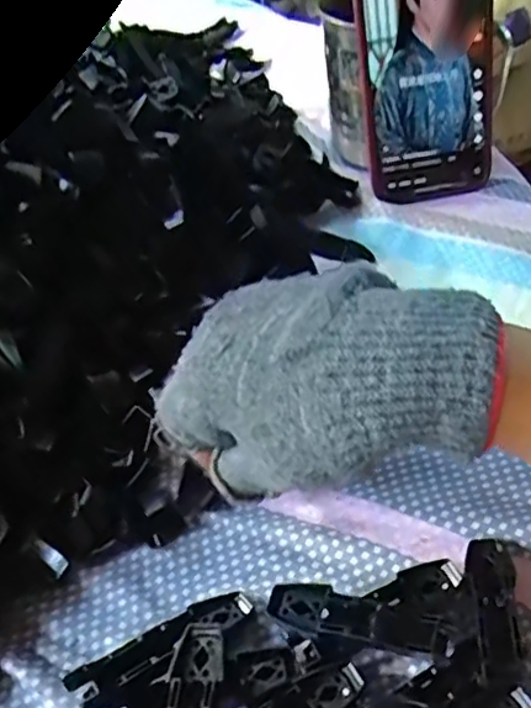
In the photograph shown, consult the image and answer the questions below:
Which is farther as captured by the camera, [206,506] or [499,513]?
[206,506]

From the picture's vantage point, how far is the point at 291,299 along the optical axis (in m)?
0.254

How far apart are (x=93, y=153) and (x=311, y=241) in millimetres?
119

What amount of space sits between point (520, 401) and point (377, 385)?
6.2 centimetres

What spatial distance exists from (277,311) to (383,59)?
0.763ft

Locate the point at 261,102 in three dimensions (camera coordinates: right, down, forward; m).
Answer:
(0.001, -0.176, 0.537)

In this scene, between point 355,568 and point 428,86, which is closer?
point 355,568

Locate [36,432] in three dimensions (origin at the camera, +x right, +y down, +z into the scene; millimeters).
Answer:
(-96, 35, 310)

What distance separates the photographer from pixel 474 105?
1.411 feet

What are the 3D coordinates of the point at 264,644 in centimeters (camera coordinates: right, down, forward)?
(-0.1, 11.1, 25.5)

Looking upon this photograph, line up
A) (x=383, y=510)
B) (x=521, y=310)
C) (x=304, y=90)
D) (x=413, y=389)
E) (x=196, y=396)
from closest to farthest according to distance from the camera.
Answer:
(x=413, y=389)
(x=196, y=396)
(x=383, y=510)
(x=521, y=310)
(x=304, y=90)

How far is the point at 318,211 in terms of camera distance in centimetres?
44.6

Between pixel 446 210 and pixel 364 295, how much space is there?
0.726ft

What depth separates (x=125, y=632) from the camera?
0.879 ft

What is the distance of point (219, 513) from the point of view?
0.978 feet

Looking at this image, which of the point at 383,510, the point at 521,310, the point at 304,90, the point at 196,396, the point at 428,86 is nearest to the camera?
the point at 196,396

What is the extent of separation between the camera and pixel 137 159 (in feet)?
1.261

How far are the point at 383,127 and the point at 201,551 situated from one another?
10.93 inches

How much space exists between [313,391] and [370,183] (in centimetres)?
26.5

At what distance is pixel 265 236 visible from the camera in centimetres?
40.1

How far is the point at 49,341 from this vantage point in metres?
0.329

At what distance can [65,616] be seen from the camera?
279 millimetres

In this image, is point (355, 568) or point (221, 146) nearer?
point (355, 568)
